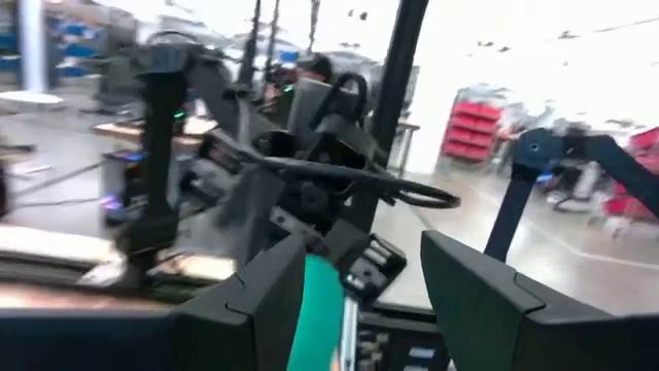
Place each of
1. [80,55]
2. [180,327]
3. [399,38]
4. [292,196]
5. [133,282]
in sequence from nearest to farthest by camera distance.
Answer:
1. [180,327]
2. [292,196]
3. [399,38]
4. [133,282]
5. [80,55]

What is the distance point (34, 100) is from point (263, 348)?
145.96 inches

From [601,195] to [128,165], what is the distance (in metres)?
5.72

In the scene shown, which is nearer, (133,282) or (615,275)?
(133,282)

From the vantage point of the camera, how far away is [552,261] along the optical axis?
3.29 metres

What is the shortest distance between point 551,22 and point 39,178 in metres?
5.84

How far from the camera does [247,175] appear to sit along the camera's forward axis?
227 millimetres

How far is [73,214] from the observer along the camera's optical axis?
2412mm

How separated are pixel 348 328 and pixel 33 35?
3588 mm

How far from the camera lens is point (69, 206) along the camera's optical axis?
2.51 metres

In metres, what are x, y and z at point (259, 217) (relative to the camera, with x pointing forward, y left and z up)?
(0.225, 0.048, -0.020)

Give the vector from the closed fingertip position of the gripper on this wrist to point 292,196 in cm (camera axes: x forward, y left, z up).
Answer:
(14.3, 3.9, 1.3)

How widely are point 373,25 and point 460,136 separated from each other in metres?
2.07

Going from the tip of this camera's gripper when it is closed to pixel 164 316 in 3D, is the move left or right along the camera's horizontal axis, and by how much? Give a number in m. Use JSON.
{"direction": "left", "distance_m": 0.028}

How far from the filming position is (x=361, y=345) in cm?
63.1

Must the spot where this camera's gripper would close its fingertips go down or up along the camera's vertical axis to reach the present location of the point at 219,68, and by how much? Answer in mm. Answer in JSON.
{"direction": "up", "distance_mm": 170}

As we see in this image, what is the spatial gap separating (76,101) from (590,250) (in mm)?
6694

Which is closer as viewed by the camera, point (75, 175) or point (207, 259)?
point (207, 259)

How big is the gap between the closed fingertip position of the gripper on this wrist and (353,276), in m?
0.15

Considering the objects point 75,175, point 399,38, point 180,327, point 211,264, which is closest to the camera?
point 180,327

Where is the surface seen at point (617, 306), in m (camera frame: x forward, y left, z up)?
(2.633, -2.282, -0.946)

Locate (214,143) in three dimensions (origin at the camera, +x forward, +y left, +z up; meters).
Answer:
(0.240, 0.084, 0.032)

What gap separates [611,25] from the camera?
3823 millimetres

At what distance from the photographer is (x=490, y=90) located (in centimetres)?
483.1

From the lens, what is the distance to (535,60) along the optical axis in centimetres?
454.0

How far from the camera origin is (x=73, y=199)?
101.51 inches

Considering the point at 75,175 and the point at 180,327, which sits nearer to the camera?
the point at 180,327
